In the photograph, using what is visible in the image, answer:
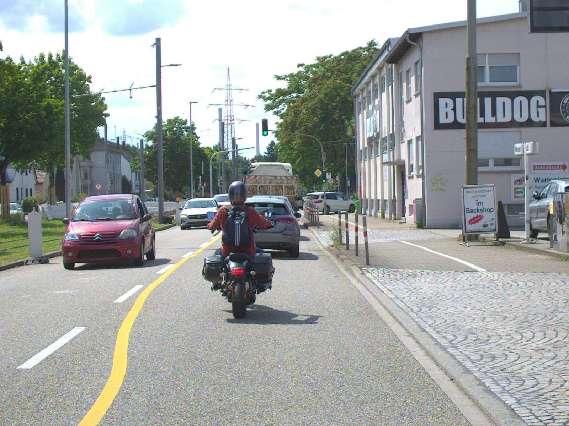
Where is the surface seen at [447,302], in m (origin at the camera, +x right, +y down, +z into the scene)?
(2.19, 1.20, 16.39)

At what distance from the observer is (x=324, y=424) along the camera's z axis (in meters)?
8.24

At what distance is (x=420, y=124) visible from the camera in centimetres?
5097

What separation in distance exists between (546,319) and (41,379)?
629cm

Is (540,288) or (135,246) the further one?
(135,246)

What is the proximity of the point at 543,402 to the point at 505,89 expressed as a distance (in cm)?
3828

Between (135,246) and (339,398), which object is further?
(135,246)

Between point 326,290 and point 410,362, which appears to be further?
point 326,290

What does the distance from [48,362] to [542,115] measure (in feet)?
122

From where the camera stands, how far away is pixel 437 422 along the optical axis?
324 inches

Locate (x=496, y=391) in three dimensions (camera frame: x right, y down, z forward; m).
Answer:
(1.61, 1.35, 9.26)

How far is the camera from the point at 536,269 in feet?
70.5

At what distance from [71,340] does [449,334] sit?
3.95 metres

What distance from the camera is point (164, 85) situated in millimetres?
66544

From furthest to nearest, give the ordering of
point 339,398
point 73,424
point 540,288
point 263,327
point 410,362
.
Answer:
point 540,288
point 263,327
point 410,362
point 339,398
point 73,424

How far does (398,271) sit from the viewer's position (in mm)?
22155

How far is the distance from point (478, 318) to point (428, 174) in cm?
3490

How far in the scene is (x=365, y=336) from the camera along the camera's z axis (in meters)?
13.1

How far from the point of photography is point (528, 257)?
24.4 meters

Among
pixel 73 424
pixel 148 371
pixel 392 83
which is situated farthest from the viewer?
pixel 392 83

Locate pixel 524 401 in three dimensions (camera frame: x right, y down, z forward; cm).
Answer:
(174, 136, 883)

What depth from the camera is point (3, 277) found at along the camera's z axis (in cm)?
2310

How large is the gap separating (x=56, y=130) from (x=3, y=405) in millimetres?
63594
